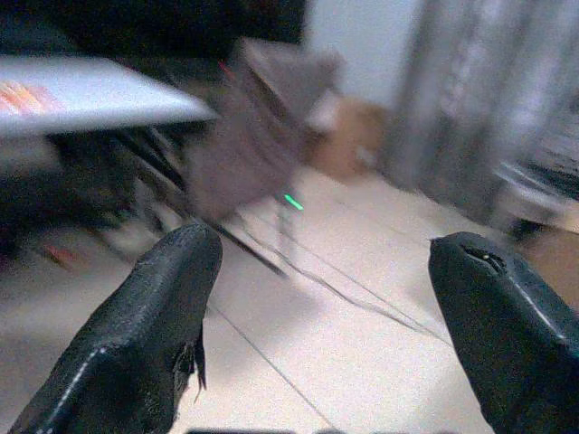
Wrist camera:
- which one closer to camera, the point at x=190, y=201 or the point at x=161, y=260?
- The point at x=161, y=260.
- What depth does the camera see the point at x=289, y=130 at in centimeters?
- 106.2 centimeters.
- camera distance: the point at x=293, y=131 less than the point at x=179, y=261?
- No.
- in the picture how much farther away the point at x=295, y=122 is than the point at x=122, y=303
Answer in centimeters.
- 99.3 centimeters.
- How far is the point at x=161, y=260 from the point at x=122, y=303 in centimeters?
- 1.3 centimeters.
